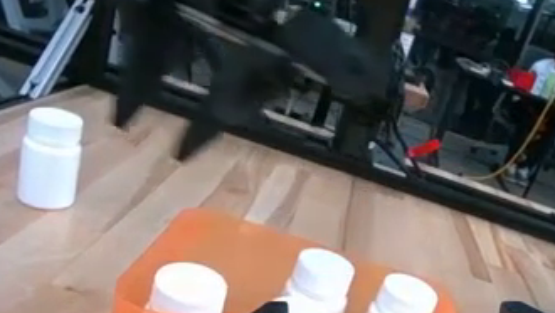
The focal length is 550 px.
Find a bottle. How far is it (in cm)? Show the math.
Location: (49, 162)
Endpoints: (44, 209), (56, 109)
Apparent size = sqrt((56 - 44)^2 + (209 - 109)^2) = 101 px
Actual size: about 7.6 cm
Distance from the camera = focal length * actual size / apparent size = 550 * 7.6 / 101 = 41.4 cm
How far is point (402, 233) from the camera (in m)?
0.625
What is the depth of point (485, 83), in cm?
412.0
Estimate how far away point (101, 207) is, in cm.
45.0
